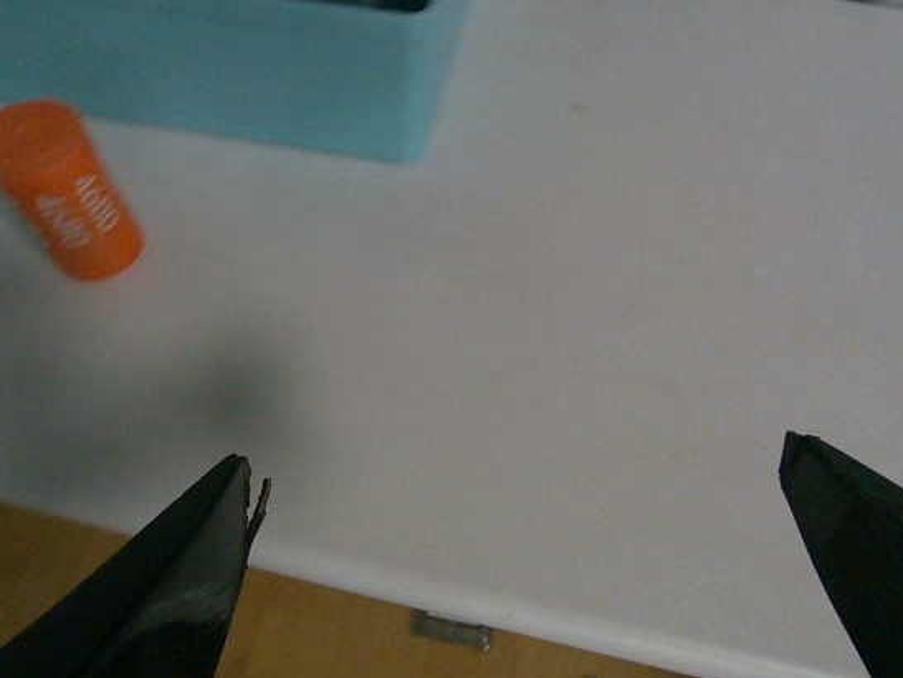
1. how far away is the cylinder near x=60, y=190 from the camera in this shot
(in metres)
It's roughly 0.286 metres from the lens.
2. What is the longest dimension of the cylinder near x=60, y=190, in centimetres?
close to 9.0 centimetres
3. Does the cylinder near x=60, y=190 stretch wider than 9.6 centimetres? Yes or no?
No
